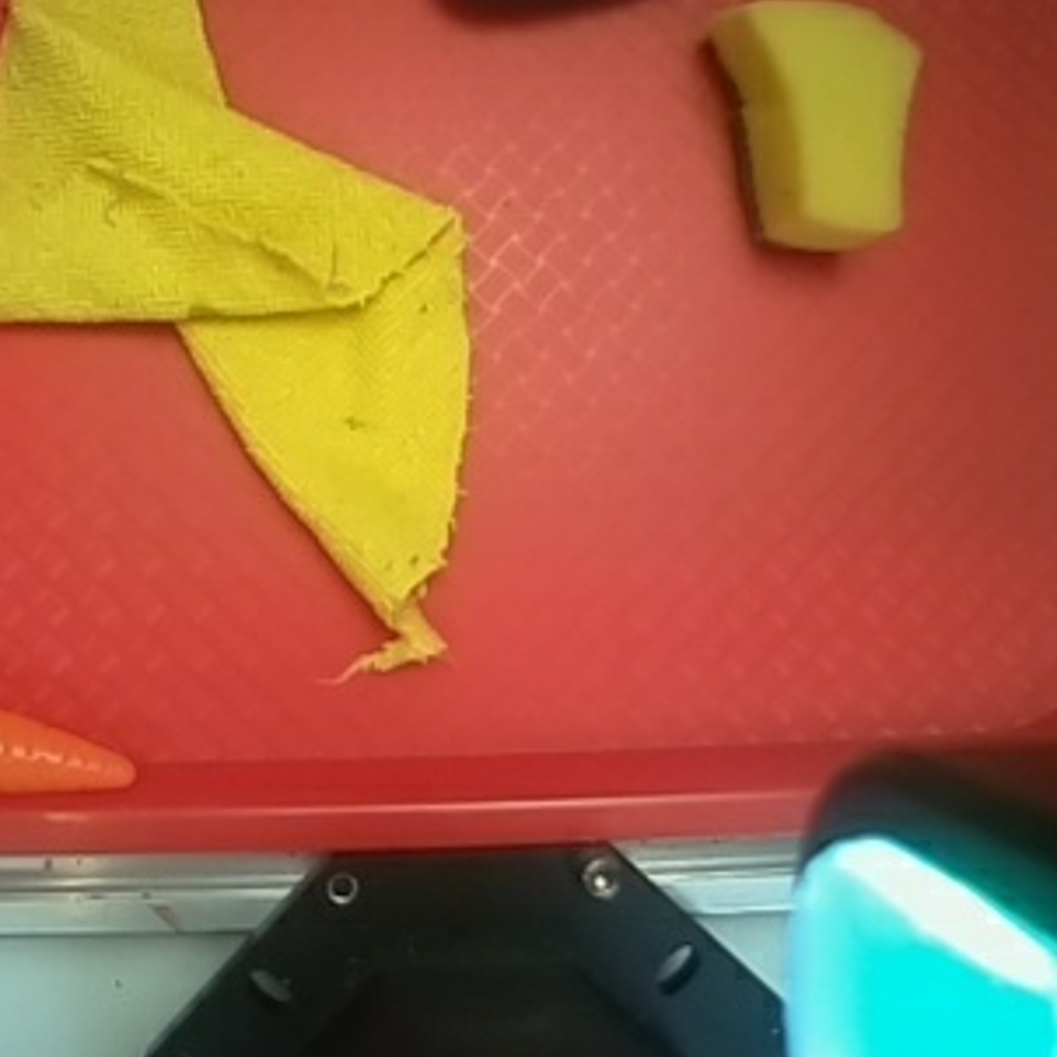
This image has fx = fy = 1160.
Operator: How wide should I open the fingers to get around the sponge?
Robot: 0.037 m
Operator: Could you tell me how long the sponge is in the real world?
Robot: 0.058 m
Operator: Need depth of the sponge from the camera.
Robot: 0.257 m
